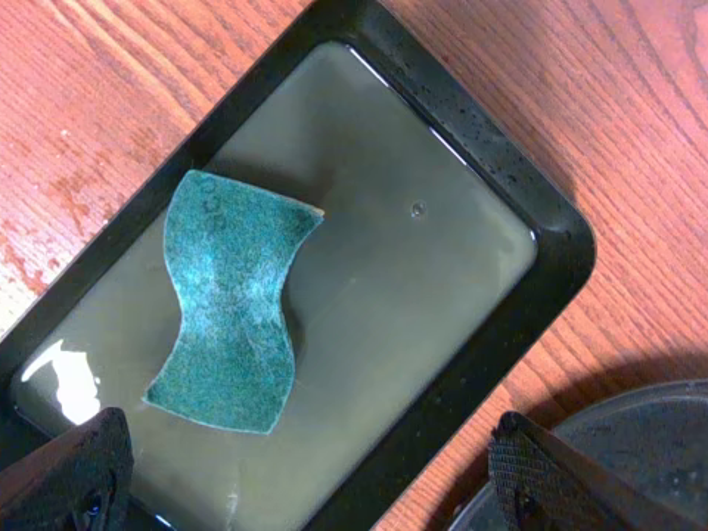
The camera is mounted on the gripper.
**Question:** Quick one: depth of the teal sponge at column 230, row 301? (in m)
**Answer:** 0.221 metres

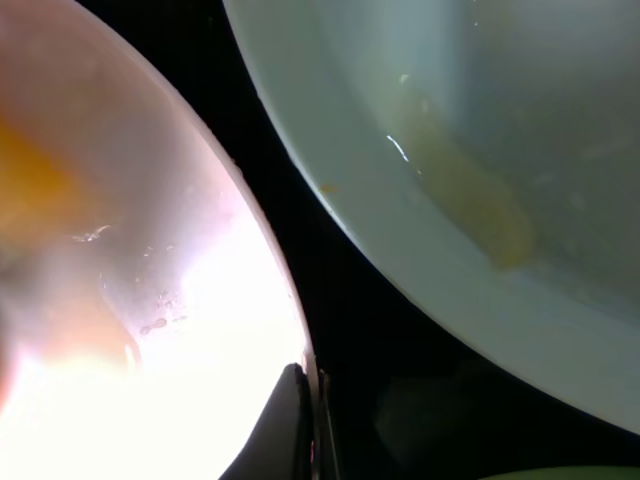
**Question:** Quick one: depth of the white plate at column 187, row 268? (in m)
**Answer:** 0.110 metres

